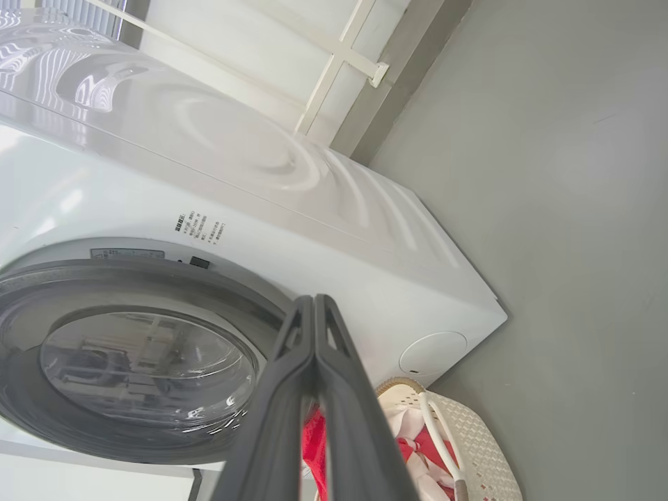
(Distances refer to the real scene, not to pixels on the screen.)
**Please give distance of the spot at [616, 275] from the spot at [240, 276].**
479 millimetres

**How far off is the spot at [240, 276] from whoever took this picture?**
402 millimetres

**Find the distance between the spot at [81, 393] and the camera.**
467 millimetres

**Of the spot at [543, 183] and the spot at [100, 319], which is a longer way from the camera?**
the spot at [543, 183]

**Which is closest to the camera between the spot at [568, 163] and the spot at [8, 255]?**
the spot at [8, 255]

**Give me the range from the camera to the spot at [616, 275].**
458 millimetres

